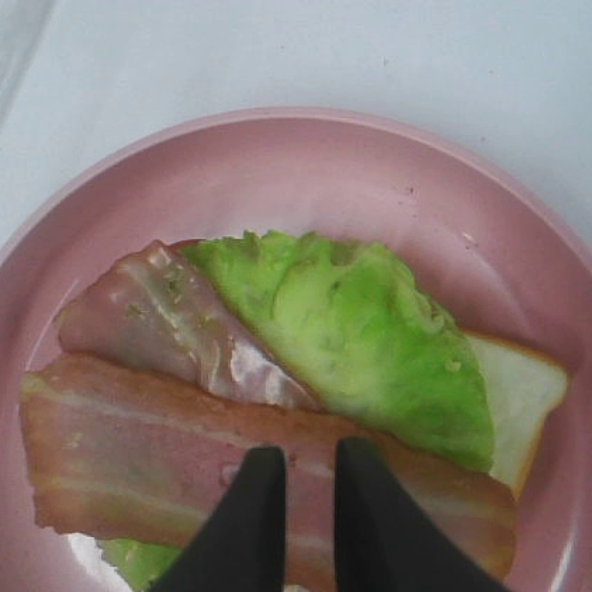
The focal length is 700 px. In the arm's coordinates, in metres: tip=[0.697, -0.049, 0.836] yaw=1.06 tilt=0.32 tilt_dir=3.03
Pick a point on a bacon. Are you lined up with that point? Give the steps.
Bacon: pixel (135, 453)
Spot straight below the gripper: (322, 412)
Offset right in the image: about -0.051 m
Offset up in the image: about -0.013 m
Image right, in the arm's axes = (cos(yaw), sin(yaw)) = (cos(1.06), sin(1.06)) = (0.489, 0.872)
Image up, in the arm's axes = (-sin(yaw), cos(yaw)) = (-0.872, 0.489)
Move = offset right * image right + offset up * image up = -0.051 * (0.489, 0.872) + (-0.013) * (-0.872, 0.489) = (-0.014, -0.051) m
Target = tip + move = (0.697, -0.049) + (-0.014, -0.051) = (0.683, -0.100) m
Length of the move = sqrt((-0.014)^2 + (-0.051)^2) = 0.053 m
Lined up (within 0.02 m)? 0.053 >= 0.02, so no
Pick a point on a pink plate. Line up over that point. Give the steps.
Pink plate: pixel (339, 175)
Spot straight below the gripper: (322, 412)
Offset right in the image: about 0.002 m
Offset up in the image: about 0.066 m
Image right, in the arm's axes = (cos(yaw), sin(yaw)) = (cos(1.06), sin(1.06)) = (0.489, 0.872)
Image up, in the arm's axes = (-sin(yaw), cos(yaw)) = (-0.872, 0.489)
Move = offset right * image right + offset up * image up = 0.002 * (0.489, 0.872) + 0.066 * (-0.872, 0.489) = (-0.057, 0.034) m
Target = tip + move = (0.697, -0.049) + (-0.057, 0.034) = (0.640, -0.015) m
Length of the move = sqrt((-0.057)^2 + 0.034^2) = 0.066 m
Lined up before moving (within 0.02 m)? 0.066 >= 0.02, so no
